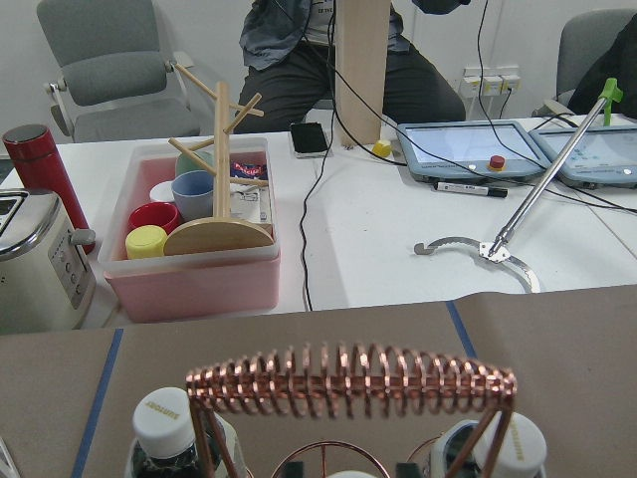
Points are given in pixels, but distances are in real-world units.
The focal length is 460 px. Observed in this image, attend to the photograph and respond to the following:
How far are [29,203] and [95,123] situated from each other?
4.952 feet

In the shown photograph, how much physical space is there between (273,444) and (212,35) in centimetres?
208.4

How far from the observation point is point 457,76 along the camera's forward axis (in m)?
2.431

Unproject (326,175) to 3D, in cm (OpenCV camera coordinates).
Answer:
(1.7, -14.2, 100.0)

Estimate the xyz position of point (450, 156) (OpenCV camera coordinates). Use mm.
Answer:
(282, -182, 997)

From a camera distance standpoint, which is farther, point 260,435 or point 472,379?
point 260,435

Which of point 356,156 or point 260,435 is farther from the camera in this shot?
point 356,156

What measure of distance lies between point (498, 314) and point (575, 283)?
0.894ft

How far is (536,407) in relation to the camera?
1.527ft

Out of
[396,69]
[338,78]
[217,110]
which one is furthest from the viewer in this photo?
[396,69]

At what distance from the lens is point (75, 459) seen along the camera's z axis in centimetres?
43.0

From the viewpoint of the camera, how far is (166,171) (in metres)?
0.860

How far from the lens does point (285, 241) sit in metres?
0.833

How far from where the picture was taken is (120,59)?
6.565ft

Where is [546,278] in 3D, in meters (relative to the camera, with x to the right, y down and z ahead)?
(0.371, 0.060, 0.754)

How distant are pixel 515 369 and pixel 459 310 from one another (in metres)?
0.094

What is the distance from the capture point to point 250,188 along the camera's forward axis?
30.26 inches

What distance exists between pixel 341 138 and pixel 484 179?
1.118 ft

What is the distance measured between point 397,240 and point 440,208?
134 millimetres

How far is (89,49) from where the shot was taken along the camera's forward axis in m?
1.940

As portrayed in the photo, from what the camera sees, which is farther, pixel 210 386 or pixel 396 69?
pixel 396 69

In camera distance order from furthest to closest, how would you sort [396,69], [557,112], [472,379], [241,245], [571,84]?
[571,84] → [557,112] → [396,69] → [241,245] → [472,379]

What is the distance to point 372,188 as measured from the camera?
0.961 metres
